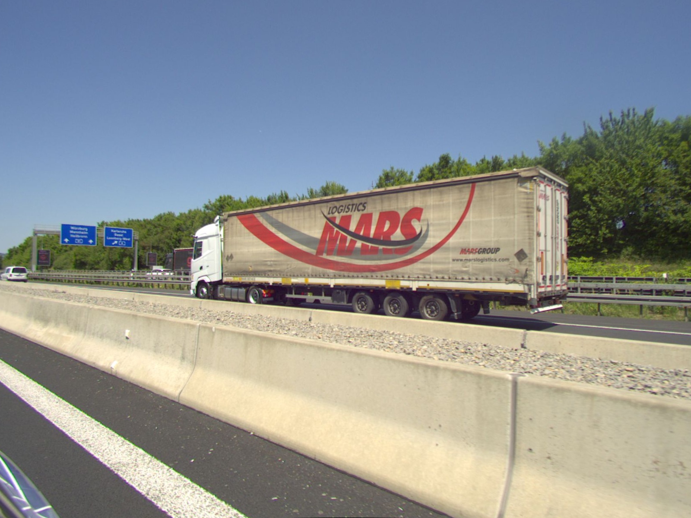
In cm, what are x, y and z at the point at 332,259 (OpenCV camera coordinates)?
(-45, 2, 1481)

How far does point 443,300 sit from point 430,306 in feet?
3.01

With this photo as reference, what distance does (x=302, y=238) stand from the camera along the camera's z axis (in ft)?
51.8

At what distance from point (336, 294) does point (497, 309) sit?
6.12 meters

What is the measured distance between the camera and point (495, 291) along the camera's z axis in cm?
1117

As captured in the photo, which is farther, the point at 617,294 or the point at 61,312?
the point at 617,294

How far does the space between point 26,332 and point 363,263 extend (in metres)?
8.81

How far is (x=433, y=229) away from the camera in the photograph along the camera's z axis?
1222 centimetres

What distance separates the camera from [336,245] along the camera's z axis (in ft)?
48.2

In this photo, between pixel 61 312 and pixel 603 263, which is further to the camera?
pixel 603 263

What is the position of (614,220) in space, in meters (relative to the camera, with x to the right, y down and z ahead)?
(5.83, -0.81, 9.27)

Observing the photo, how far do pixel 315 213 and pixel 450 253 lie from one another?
18.0 ft

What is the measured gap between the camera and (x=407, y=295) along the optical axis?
1345 cm

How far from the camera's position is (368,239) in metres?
13.8

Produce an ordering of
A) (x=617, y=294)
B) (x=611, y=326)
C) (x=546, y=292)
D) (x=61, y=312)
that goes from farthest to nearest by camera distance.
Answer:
(x=611, y=326), (x=546, y=292), (x=617, y=294), (x=61, y=312)

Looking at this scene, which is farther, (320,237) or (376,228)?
(320,237)

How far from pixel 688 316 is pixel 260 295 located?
15.3 meters

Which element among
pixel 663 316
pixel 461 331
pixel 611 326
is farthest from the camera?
pixel 663 316

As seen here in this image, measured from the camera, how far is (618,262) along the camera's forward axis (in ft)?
30.4

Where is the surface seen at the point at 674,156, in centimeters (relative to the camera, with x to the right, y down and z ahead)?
(2647, -806, 3437)

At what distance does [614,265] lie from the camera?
9275 mm

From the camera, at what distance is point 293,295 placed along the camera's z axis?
53.1 feet

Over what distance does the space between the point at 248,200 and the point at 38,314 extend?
67.2 meters
